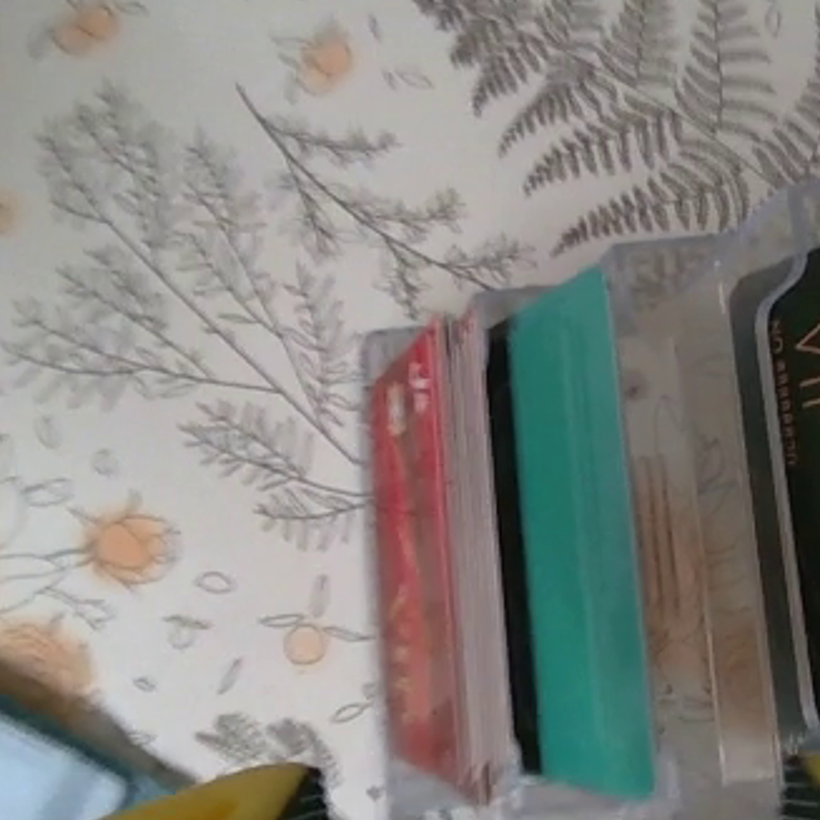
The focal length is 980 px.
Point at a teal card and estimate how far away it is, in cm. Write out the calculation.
Pixel: (590, 640)
Endpoints: (559, 290), (600, 792)
Apparent size = √((600 - 559)² + (792 - 290)²) = 504 px
True size ≈ 8.4 cm
Distance = focal length · true size / apparent size = 980 · 8.4 / 504 = 16.3 cm
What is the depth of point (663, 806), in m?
0.156
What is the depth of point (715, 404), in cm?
16.2
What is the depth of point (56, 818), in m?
0.214
